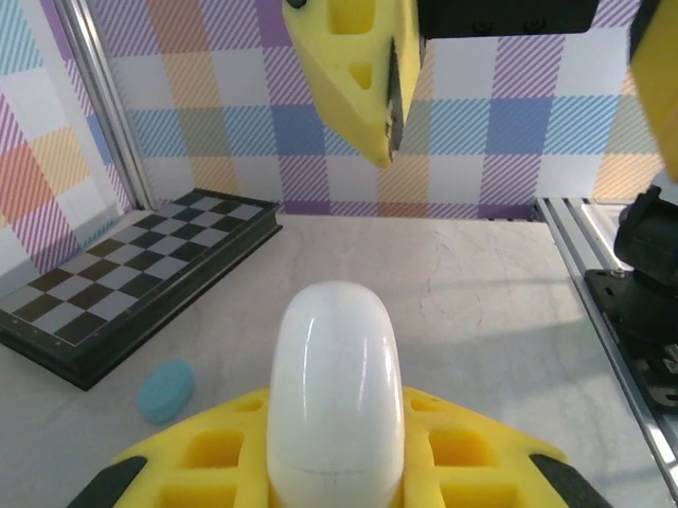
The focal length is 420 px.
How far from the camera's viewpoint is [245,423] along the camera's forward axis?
0.069 metres

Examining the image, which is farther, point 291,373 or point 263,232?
point 263,232

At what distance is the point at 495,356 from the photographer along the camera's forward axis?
41.5 cm

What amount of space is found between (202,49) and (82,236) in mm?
372

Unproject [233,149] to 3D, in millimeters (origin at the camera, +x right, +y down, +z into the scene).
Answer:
(-180, -191, 751)

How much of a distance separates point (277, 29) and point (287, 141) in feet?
0.572

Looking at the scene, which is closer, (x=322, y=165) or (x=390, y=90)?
(x=390, y=90)

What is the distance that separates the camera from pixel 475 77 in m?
0.615

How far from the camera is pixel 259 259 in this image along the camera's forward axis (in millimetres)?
597

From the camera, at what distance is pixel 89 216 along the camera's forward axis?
28.26 inches

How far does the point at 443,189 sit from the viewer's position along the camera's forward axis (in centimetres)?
71.8

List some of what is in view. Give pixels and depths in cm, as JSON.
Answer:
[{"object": "table", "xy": [477, 275], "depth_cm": 52.7}, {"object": "charging case", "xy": [335, 392], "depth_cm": 5.6}]

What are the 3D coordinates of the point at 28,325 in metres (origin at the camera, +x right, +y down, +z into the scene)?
(-0.330, 0.076, 0.446)

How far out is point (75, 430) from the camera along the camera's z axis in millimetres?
378

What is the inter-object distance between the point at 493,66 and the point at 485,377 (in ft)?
1.483

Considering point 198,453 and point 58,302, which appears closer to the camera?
point 198,453

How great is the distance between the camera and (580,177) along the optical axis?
66.3cm

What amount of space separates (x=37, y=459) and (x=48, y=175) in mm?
449
